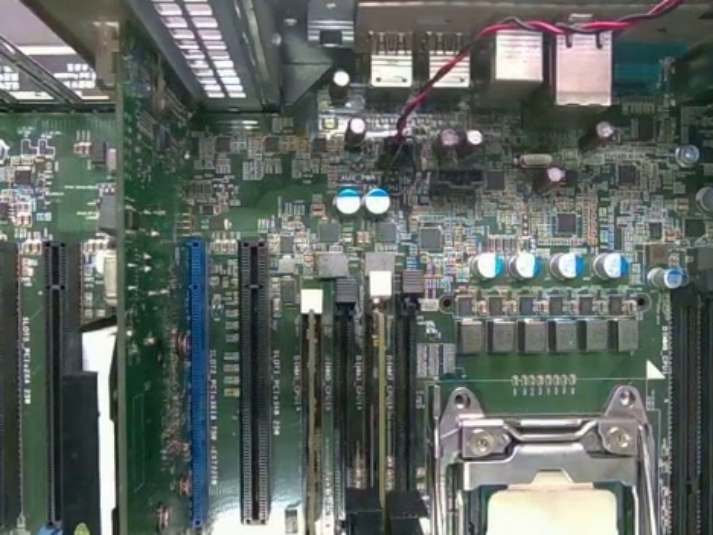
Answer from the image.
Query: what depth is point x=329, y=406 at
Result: ~19.6 cm
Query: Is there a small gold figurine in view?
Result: nope
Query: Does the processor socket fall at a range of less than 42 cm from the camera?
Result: yep
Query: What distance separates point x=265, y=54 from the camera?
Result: ~15.8 cm
